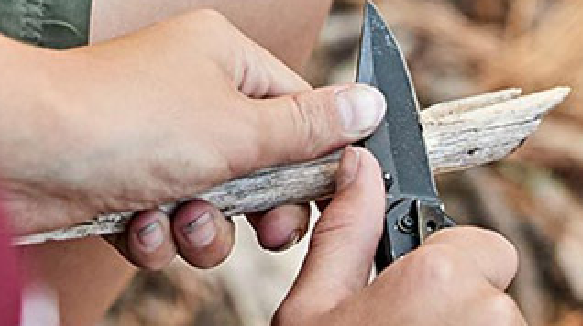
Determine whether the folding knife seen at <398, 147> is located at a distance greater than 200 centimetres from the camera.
no

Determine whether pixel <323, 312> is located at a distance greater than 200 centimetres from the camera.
no

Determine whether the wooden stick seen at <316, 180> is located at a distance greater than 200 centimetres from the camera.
no

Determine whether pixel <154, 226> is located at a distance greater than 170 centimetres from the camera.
no

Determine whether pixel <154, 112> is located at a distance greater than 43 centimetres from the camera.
yes

